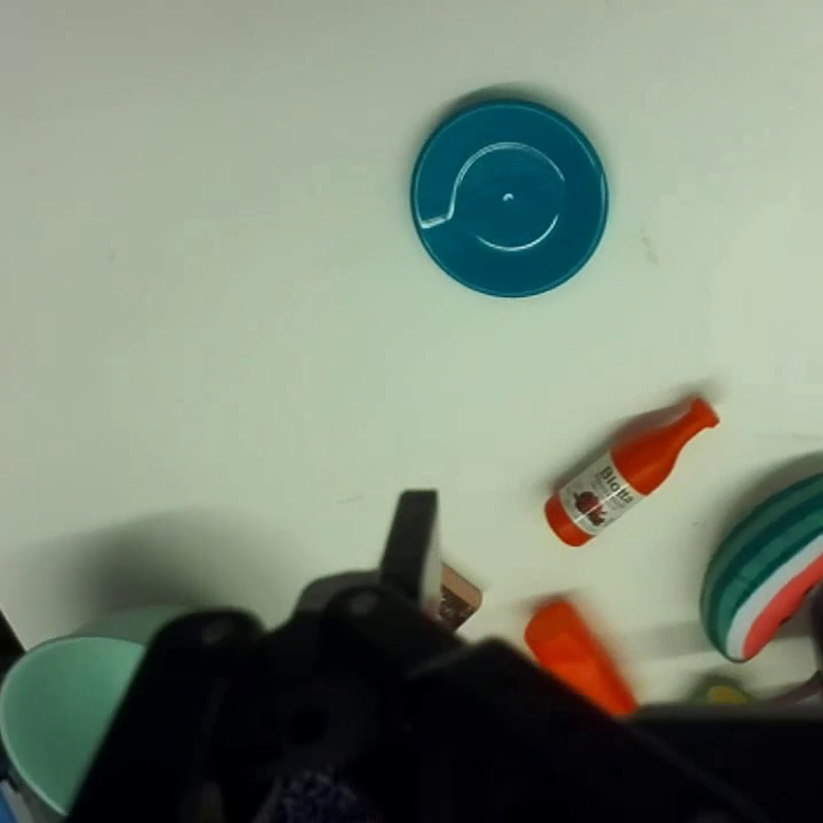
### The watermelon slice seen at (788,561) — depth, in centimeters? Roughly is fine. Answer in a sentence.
From the viewpoint of this photo, the watermelon slice seen at (788,561) is 45 centimeters away.

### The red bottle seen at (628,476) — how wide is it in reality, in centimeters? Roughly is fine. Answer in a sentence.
Width-wise, the red bottle seen at (628,476) comes in at 3 centimeters.

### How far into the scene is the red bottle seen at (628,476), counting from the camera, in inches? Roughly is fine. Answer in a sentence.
Seen from the camera, the red bottle seen at (628,476) lies at a depth of 18 inches.

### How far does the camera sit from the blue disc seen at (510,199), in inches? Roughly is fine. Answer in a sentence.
From the viewpoint of this photo, the blue disc seen at (510,199) is 17 inches away.

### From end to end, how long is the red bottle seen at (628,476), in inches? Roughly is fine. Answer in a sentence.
The span of the red bottle seen at (628,476) along its longest direction is 4 inches.

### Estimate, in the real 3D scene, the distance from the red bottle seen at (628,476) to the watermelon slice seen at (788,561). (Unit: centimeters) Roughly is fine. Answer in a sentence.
The watermelon slice seen at (788,561) lies at a distance from the red bottle seen at (628,476) of about 10 centimeters.

